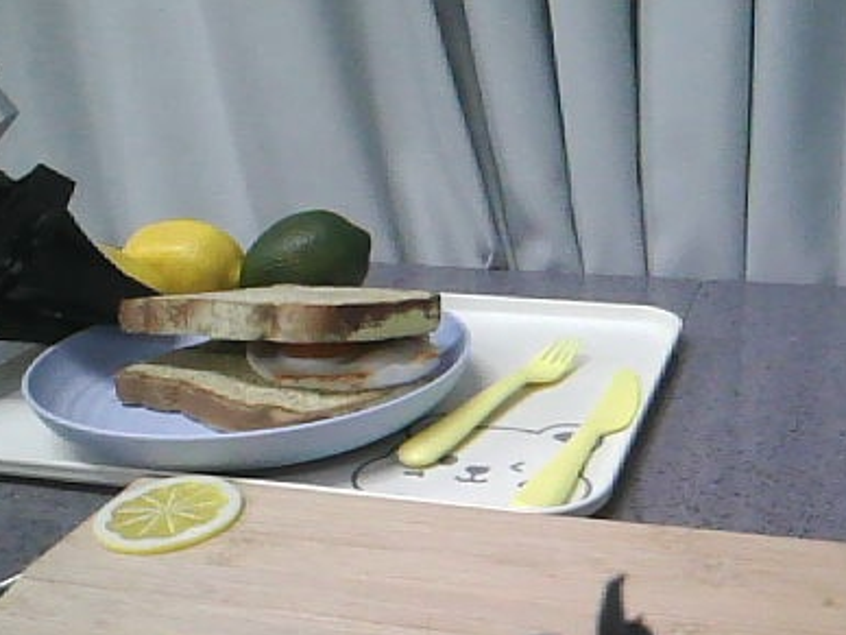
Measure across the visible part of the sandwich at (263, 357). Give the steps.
Physical size ≈ 16.2 cm
Edge pixels: (133, 363), (440, 351)
Size in the image = sqrt((440 - 133)^2 + (363 - 351)^2) = 307 px
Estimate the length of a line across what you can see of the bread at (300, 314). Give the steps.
Physical size ≈ 17.2 cm
Edge pixels: (121, 314), (439, 314)
Size in the image = 439 - 121 = 318 px
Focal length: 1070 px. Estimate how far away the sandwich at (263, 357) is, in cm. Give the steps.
Depth = focal length * physical size / size in the image = 1070 * 16.2 / 307 = 56.5 cm
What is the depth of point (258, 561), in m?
0.420
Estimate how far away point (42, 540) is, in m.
0.472
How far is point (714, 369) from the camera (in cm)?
62.5
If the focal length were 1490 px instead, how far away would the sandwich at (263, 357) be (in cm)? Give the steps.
Depth = focal length * physical size / size in the image = 1490 * 16.2 / 307 = 78.6 cm
